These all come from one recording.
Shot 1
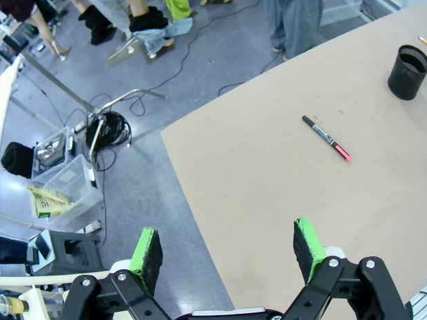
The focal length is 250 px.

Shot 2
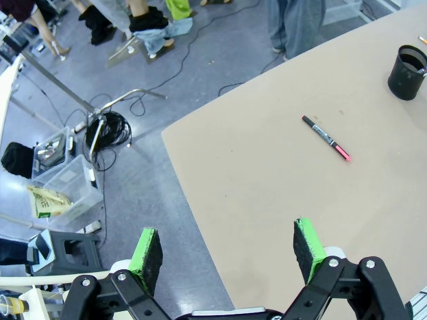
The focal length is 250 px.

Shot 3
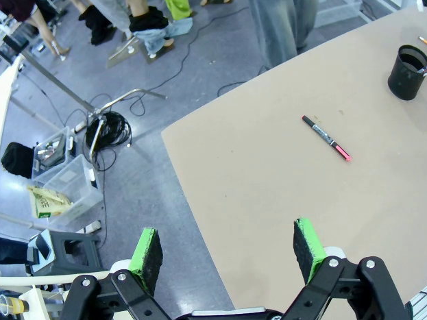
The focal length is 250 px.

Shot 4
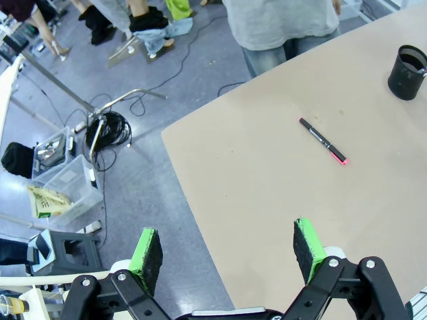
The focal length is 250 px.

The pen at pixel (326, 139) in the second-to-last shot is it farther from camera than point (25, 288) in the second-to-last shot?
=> No
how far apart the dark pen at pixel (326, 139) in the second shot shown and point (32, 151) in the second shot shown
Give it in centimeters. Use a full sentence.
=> Between the dark pen at pixel (326, 139) in the second shot shown and point (32, 151) in the second shot shown, the distance is 247 cm.
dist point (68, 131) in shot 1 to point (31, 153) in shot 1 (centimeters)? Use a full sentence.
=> The real-world distance between point (68, 131) in shot 1 and point (31, 153) in shot 1 is approximately 53 cm.
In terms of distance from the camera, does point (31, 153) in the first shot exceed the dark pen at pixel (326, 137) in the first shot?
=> Yes
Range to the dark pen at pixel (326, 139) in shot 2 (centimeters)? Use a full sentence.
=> The picture puts the dark pen at pixel (326, 139) in shot 2 at a depth of 46 cm.
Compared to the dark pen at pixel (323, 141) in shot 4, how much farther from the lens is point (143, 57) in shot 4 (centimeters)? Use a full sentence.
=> Point (143, 57) in shot 4 is farther from the camera than the dark pen at pixel (323, 141) in shot 4 by 164 cm.
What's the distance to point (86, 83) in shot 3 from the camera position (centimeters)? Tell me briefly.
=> Point (86, 83) in shot 3 sits 226 cm from the camera.
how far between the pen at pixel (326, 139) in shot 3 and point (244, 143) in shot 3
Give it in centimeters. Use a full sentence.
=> As the crow flies, the pen at pixel (326, 139) in shot 3 to point (244, 143) in shot 3 is 17 cm.
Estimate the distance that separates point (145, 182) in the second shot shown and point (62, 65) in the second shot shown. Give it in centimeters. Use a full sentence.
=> The distance of point (145, 182) in the second shot shown from point (62, 65) in the second shot shown is about 222 cm.
